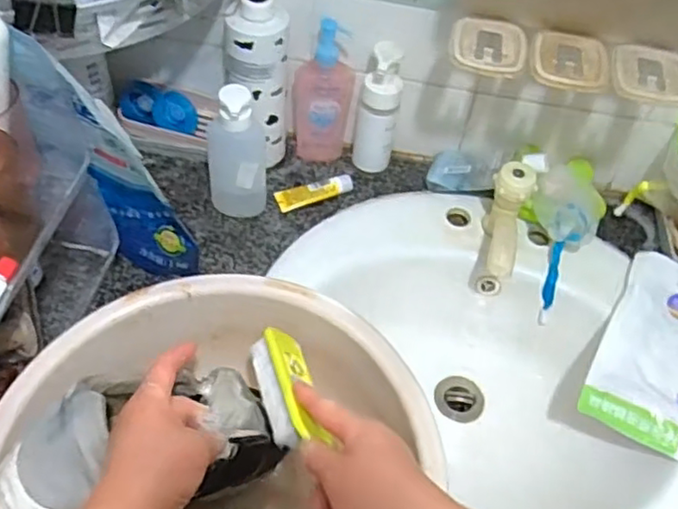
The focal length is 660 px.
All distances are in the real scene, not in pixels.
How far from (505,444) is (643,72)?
425 mm

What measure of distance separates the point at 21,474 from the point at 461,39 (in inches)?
19.96

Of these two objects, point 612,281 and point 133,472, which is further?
point 612,281

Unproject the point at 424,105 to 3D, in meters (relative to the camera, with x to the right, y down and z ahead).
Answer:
(0.104, -0.180, 0.799)

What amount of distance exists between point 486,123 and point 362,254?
0.23 metres

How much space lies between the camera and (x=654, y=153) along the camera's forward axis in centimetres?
82.3

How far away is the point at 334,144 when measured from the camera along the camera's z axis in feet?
2.78

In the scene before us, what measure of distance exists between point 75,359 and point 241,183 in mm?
282

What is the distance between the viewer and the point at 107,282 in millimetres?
709

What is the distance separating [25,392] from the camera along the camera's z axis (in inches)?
19.72

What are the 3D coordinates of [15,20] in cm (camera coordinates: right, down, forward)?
(-27.3, -19.8, 55.7)

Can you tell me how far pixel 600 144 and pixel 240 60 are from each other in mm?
450

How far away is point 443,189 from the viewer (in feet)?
2.71

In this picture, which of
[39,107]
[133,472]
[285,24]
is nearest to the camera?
[133,472]

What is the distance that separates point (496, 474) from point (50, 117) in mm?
593

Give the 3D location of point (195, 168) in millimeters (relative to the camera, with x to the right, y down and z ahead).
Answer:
(-181, -108, 831)

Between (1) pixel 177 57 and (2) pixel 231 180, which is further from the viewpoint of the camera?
(1) pixel 177 57

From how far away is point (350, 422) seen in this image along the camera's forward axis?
0.42 meters

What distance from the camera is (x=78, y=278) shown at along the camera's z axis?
710 mm

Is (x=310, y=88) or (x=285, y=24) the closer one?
(x=285, y=24)

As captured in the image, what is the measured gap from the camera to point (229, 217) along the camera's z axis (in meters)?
0.78

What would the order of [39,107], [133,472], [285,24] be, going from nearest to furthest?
[133,472], [39,107], [285,24]

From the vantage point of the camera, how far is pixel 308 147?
33.17 inches
